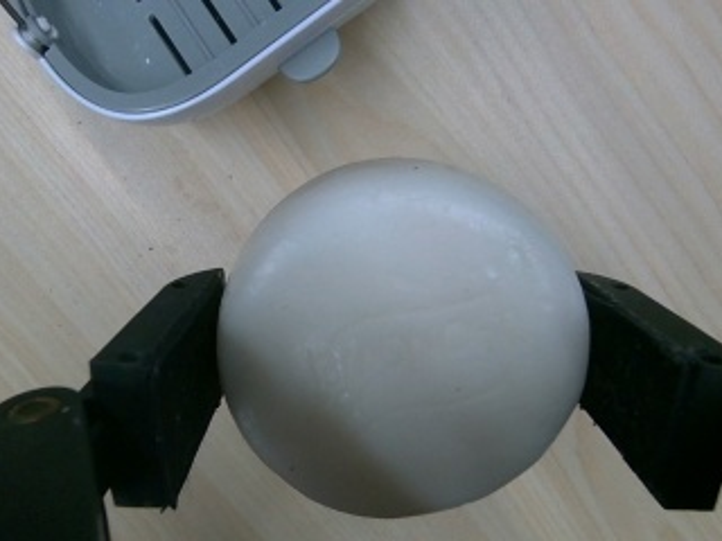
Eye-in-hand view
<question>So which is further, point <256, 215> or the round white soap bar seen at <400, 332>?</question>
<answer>point <256, 215></answer>
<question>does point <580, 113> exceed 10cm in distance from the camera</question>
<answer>Yes</answer>
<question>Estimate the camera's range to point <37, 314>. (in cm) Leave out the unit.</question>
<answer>19.6</answer>
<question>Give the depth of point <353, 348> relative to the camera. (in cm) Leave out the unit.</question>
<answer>7.2</answer>
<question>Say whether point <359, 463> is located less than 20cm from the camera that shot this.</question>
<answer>Yes</answer>
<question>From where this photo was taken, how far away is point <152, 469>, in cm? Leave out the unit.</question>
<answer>6.7</answer>
